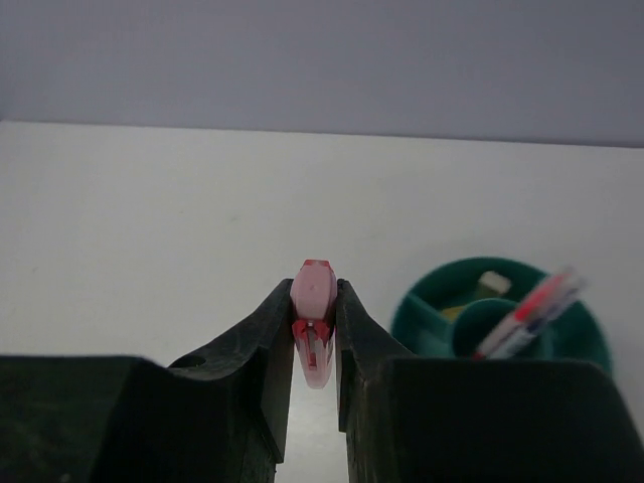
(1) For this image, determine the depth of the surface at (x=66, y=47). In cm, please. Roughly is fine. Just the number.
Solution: 54
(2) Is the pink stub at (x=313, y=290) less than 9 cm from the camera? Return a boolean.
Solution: false
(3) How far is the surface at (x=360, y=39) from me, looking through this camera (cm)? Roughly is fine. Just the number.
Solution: 41
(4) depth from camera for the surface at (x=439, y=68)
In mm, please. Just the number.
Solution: 413
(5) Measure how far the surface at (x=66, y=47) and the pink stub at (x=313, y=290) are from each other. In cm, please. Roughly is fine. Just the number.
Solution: 62
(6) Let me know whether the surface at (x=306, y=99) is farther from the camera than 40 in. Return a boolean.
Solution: false
